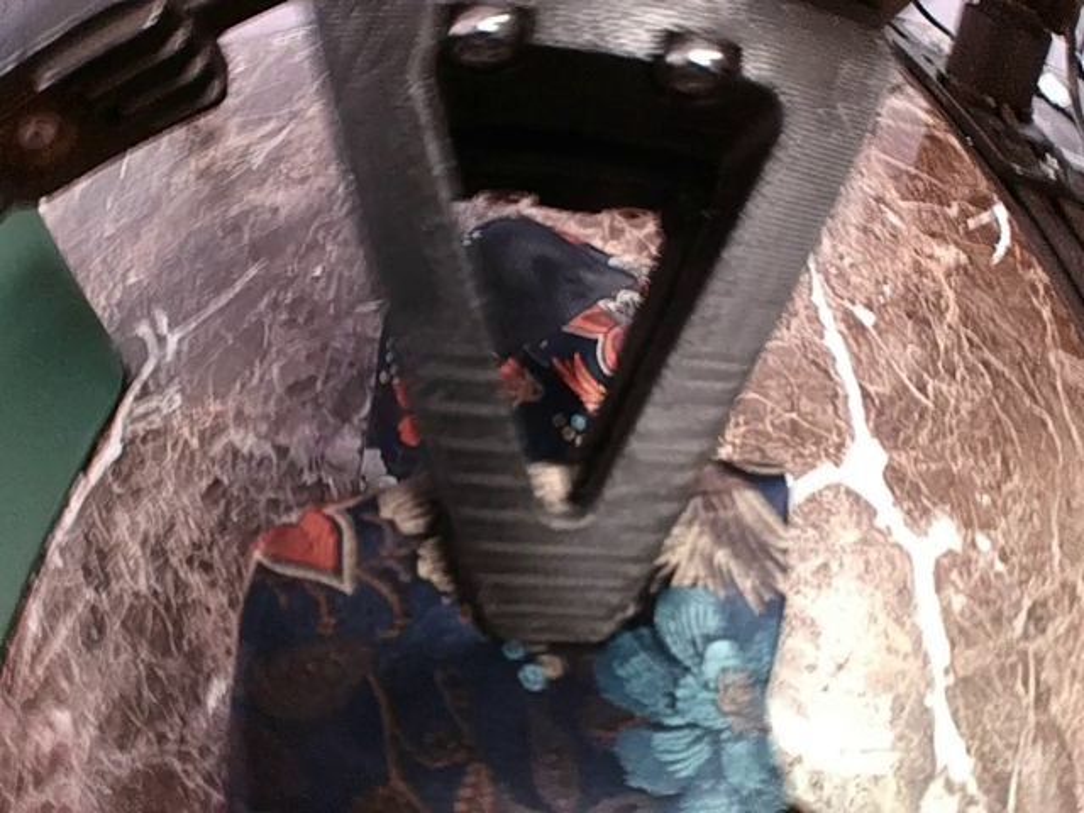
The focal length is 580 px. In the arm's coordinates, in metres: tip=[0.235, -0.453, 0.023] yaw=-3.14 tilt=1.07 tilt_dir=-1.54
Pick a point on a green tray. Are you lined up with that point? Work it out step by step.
Green tray: pixel (61, 373)
Where the gripper would land if lowered vertically: (541, 717)
Error right in the image ≈ -0.136 m
Error up in the image ≈ 0.075 m
Image right, in the arm's axes = (cos(yaw), sin(yaw)) = (cos(-3.14), sin(-3.14)) = (-1.000, -0.002)
Image up, in the arm's axes = (-sin(yaw), cos(yaw)) = (0.002, -1.000)
Move = error right * image right + error up * image up = -0.136 * (-1.000, -0.002) + 0.075 * (0.002, -1.000) = (0.136, -0.075) m
New position = tip + move = (0.235, -0.453) + (0.136, -0.075) = (0.371, -0.528) m
Length of the move = sqrt(0.136^2 + (-0.075)^2) = 0.155 m
Lined up (within 0.02 m)? 0.155 >= 0.02, so no
